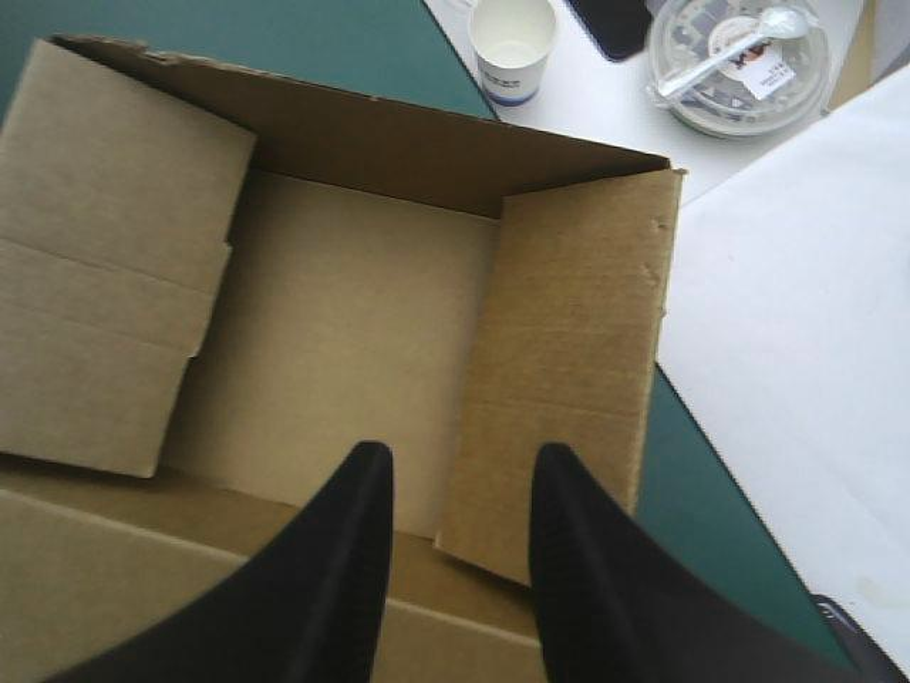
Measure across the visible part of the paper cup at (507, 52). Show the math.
True span: about 5.3 cm
Edge pixels: (474, 52), (549, 52)
Apparent span = 549 - 474 = 75 px
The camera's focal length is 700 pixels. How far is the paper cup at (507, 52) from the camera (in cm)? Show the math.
Distance from the camera = focal length * true span / apparent span = 700 * 5.3 / 75 = 49.5 cm
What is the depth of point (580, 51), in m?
0.527
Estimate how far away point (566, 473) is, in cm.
10.5
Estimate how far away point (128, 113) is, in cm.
31.2
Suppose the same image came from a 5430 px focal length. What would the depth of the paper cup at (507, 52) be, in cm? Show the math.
Distance from the camera = focal length * true span / apparent span = 5430 * 5.3 / 75 = 383.7 cm
